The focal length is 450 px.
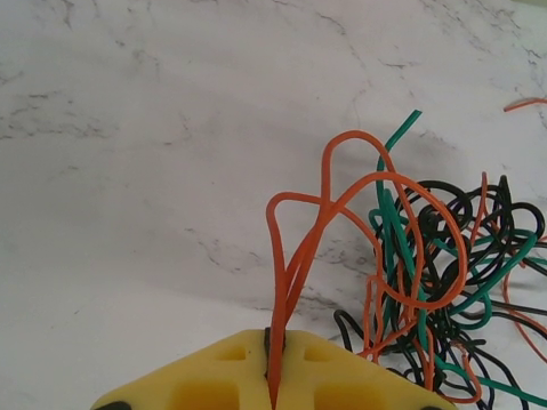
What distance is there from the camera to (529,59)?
0.28 meters

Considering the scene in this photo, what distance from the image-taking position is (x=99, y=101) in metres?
0.18

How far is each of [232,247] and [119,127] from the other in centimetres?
6.9

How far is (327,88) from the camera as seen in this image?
0.735 feet

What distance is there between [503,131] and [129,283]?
0.737 feet

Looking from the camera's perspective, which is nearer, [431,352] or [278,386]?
[278,386]

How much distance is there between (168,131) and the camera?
7.58 inches

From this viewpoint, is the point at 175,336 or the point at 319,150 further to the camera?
the point at 319,150

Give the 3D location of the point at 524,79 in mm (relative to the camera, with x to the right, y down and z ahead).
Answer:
(155, -77, 276)

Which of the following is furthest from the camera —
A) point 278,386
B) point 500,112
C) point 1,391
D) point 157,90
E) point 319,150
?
point 500,112

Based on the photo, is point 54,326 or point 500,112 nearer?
point 54,326

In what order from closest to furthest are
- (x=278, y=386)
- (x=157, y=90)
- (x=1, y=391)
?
(x=278, y=386) < (x=1, y=391) < (x=157, y=90)

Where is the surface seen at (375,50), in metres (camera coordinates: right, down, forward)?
(0.054, -0.081, 0.237)

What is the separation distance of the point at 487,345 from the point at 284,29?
19.7cm

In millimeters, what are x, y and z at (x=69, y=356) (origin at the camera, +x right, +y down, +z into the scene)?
(-79, 58, 167)

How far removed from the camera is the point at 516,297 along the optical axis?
0.25 metres

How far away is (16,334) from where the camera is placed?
162 mm

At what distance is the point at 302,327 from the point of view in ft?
0.66

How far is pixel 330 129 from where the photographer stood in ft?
0.73

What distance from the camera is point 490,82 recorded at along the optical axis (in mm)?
265

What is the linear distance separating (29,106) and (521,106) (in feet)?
0.87

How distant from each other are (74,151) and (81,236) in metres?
0.03

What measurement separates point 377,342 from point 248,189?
0.303ft
